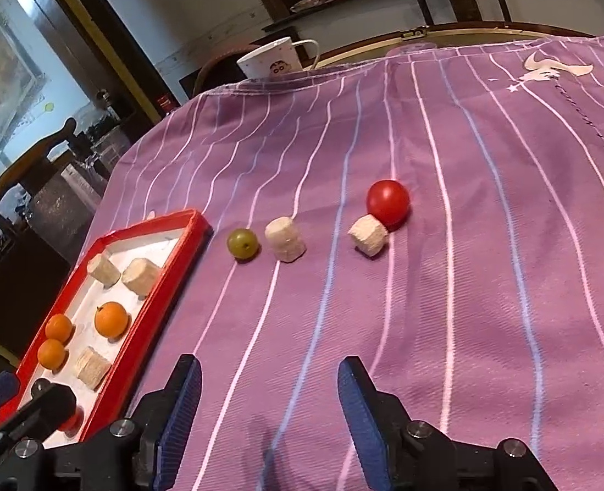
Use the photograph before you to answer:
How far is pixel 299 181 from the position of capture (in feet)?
1.039

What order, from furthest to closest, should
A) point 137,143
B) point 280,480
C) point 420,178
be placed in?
point 137,143 > point 420,178 > point 280,480

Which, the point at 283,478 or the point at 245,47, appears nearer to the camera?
the point at 283,478

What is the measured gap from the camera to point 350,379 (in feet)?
0.344

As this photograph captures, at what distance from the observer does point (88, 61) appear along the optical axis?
1.247 metres

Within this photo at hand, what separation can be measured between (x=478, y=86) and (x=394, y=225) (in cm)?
25.6

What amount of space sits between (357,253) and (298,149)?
191mm

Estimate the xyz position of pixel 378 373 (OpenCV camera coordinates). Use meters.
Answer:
(0.039, 0.062, 0.156)

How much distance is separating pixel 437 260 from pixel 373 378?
8.0cm

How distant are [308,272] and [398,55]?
1.476 feet

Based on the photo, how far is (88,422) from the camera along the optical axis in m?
0.168

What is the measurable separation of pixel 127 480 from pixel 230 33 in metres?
1.907

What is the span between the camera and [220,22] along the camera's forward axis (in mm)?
1465

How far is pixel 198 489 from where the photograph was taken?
0.467 ft

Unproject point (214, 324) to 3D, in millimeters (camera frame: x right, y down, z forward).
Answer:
(-62, 56, 231)

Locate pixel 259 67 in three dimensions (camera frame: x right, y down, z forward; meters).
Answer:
(-0.063, -0.293, 0.497)

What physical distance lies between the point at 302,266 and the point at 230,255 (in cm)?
7.6

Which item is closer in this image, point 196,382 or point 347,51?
point 196,382

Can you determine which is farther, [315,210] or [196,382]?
[315,210]

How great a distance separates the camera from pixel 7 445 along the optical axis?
0.074m

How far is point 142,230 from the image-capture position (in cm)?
35.9

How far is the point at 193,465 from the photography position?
15.4 cm

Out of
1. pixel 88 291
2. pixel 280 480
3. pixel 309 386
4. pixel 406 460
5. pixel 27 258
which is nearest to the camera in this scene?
pixel 406 460
